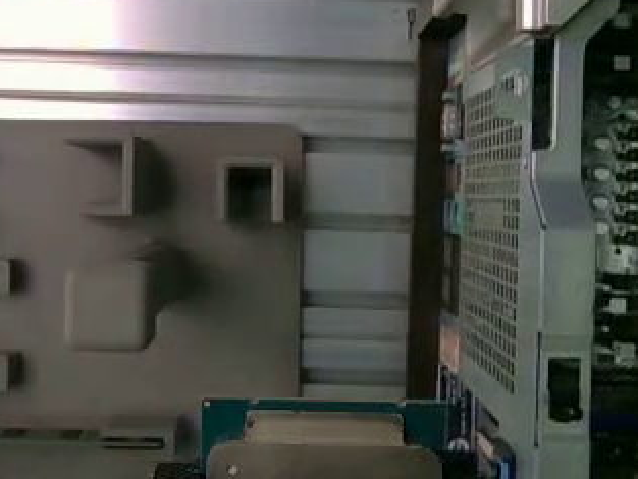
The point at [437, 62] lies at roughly 40 cm from the camera.
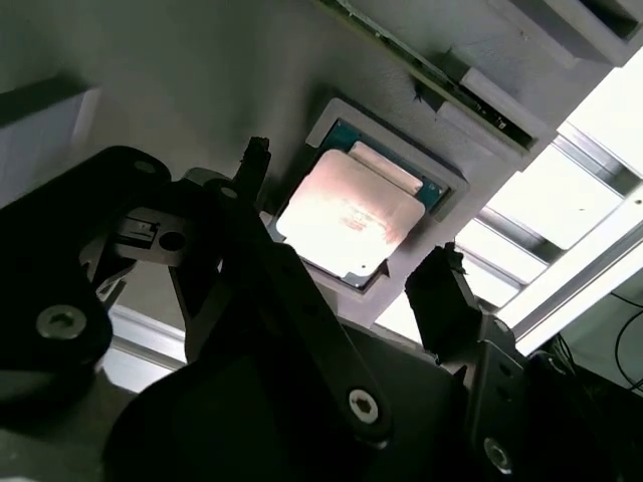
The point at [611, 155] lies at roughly 15 cm from the camera.
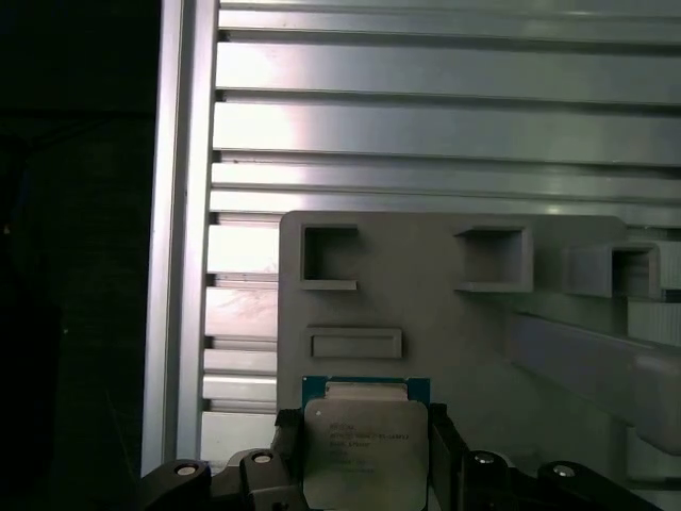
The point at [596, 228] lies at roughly 26 cm from the camera.
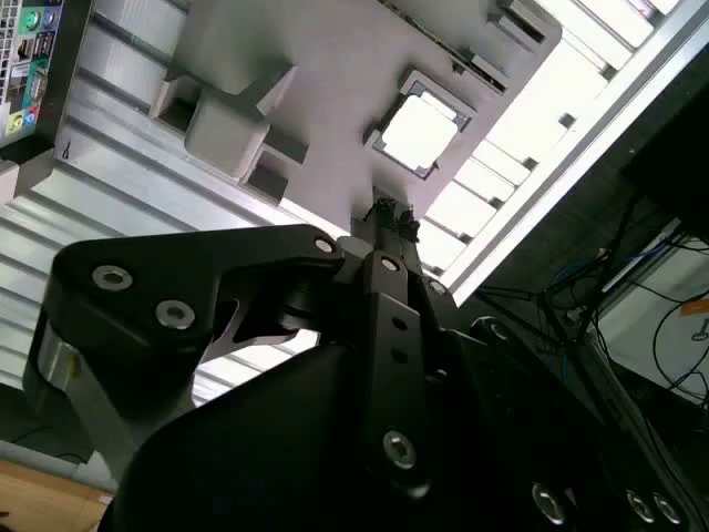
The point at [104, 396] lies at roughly 7 cm from the camera.
